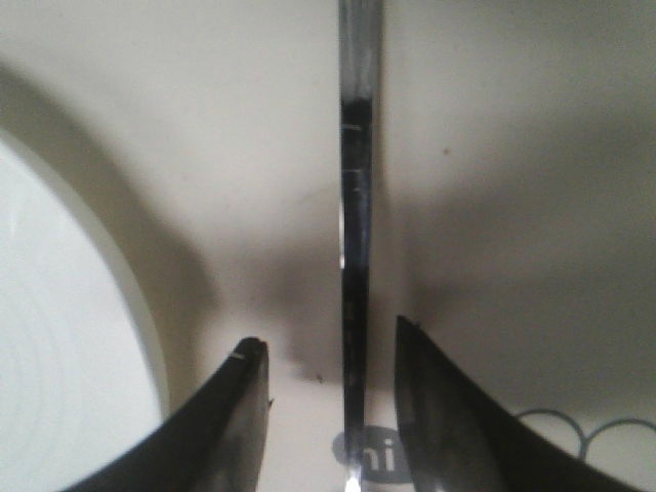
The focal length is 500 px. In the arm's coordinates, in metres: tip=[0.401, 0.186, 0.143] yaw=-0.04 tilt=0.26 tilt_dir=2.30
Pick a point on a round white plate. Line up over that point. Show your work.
Round white plate: at (83, 392)
Going straight down, the gripper lands at: (350, 340)
Offset right in the image: about -0.078 m
Offset up in the image: about -0.017 m
Image right, in the arm's axes = (cos(yaw), sin(yaw)) = (cos(-0.04), sin(-0.04)) = (0.999, -0.040)
Image up, in the arm's axes = (-sin(yaw), cos(yaw)) = (0.040, 0.999)
Move = offset right * image right + offset up * image up = -0.078 * (0.999, -0.040) + (-0.017) * (0.040, 0.999) = (-0.079, -0.014) m
Goal = tip + move = (0.401, 0.186) + (-0.079, -0.014) = (0.322, 0.172) m
Length of the move = sqrt((-0.079)^2 + (-0.014)^2) = 0.080 m
Lined up before moving (within 0.02 m)? 0.080 >= 0.02, so no
